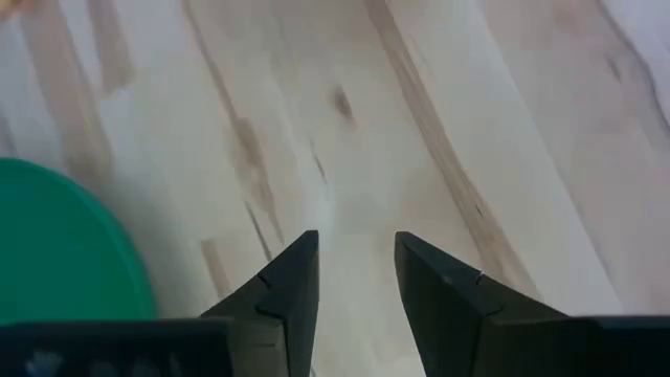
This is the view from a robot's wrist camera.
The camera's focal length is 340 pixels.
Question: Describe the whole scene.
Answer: Two dark gripper fingers reach in from the bottom of the view over a light surface with brown streaks and knots. A green object with a rounded edge is partly visible on the left, and something white shows at the upper right corner. Most of the surface between them is clear.

Question: Range to the spot at (63, 251), in cm?
Answer: 25.8 cm.

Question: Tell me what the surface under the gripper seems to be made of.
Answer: It seems to be made of pale wood, or something with a wood-grain finish.

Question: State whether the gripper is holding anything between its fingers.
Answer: No, it's empty.

